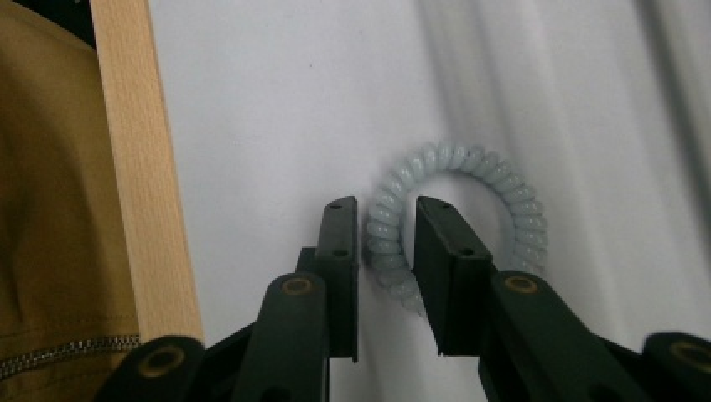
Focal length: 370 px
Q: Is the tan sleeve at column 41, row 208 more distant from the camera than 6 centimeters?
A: yes
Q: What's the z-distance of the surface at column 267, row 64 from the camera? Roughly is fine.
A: around 12 centimeters
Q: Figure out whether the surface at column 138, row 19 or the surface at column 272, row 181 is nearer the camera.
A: the surface at column 272, row 181
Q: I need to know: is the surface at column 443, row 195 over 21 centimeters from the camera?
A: no
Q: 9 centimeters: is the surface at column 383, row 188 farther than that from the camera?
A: yes
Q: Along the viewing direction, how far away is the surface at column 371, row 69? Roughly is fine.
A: around 12 centimeters
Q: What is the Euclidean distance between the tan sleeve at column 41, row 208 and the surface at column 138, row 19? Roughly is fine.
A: around 8 centimeters
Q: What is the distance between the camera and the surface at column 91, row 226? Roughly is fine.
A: around 14 centimeters
